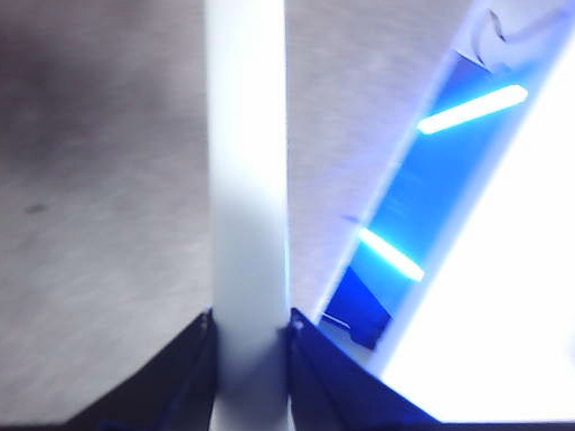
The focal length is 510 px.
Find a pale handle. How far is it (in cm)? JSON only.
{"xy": [244, 178], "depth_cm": 11.5}
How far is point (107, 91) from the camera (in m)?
0.247
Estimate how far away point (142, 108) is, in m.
0.250
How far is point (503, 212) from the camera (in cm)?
27.2
